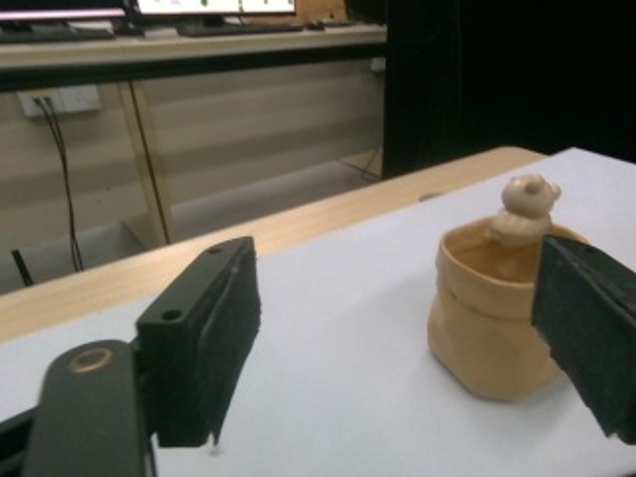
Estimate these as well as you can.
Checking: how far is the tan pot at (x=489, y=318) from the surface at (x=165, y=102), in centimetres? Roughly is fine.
About 129 centimetres.
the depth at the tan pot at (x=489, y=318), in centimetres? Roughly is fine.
Approximately 19 centimetres.
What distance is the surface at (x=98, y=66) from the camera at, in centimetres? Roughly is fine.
86 centimetres from the camera.
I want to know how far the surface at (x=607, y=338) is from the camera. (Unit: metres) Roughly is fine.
About 0.07 metres.
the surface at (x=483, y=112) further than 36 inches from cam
yes
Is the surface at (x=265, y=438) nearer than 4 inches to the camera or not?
no
